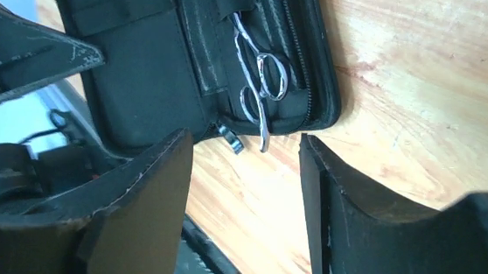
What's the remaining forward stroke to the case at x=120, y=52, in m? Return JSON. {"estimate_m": 0.124}
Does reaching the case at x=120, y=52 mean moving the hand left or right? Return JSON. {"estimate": "left"}
